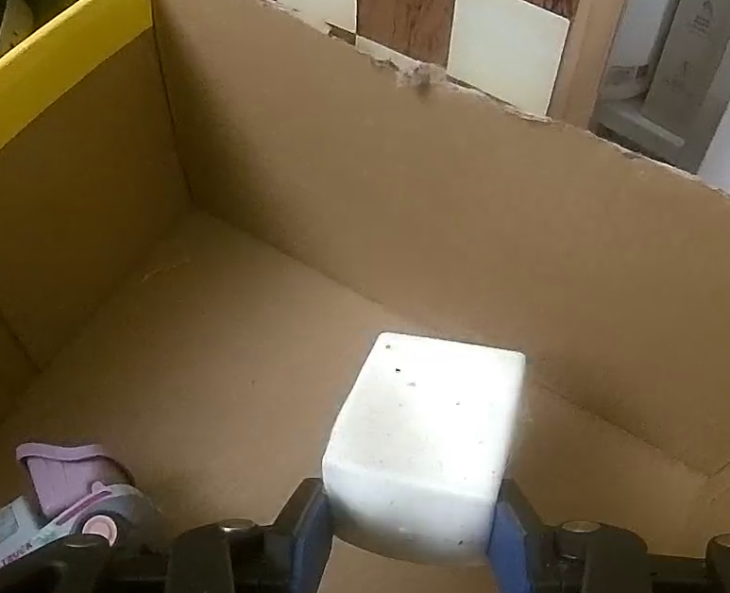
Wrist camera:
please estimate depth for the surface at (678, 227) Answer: 159 mm.
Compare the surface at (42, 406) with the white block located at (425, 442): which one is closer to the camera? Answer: The white block located at (425, 442).
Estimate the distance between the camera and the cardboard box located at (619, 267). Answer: 180 mm.
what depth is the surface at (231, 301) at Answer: 265 mm.
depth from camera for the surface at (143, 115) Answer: 233 mm.
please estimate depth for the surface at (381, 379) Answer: 152 mm.
